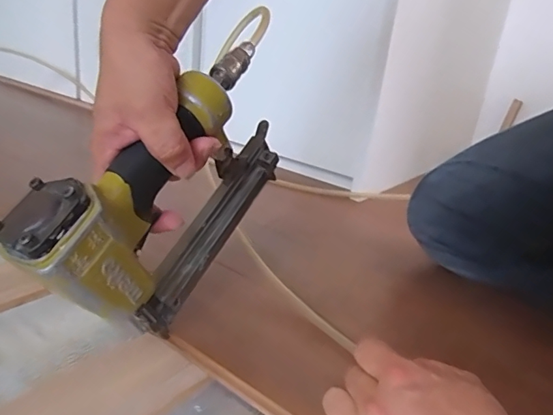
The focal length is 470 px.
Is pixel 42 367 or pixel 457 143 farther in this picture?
pixel 457 143

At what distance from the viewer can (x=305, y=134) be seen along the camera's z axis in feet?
2.445

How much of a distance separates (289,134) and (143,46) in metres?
0.416

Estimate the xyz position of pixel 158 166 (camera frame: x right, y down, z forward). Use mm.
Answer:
(-87, -31, 345)

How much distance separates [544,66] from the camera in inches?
45.23

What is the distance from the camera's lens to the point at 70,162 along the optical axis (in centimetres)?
123.3

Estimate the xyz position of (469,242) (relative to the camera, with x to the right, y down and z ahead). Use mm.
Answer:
(198, 36, 486)

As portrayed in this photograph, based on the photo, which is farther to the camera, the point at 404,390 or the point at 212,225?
the point at 212,225

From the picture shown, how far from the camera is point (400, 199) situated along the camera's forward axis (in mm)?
806

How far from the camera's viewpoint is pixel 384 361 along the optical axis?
0.302 m

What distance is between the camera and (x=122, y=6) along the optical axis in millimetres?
341

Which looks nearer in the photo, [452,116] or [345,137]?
[345,137]

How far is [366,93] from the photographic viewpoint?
749mm

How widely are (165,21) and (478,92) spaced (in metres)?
1.033

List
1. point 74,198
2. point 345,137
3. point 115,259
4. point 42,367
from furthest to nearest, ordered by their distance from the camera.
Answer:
point 345,137
point 42,367
point 115,259
point 74,198

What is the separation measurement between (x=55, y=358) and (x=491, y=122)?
1.139 m

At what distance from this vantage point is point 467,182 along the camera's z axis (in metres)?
0.503

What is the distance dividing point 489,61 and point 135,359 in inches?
44.44

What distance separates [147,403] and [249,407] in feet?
0.257

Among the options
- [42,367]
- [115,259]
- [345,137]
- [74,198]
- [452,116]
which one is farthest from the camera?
[452,116]

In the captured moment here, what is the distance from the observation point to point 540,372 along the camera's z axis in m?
0.438

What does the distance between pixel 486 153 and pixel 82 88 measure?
3.506 ft

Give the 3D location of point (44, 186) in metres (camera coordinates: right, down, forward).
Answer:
(-0.150, -0.013, 0.299)
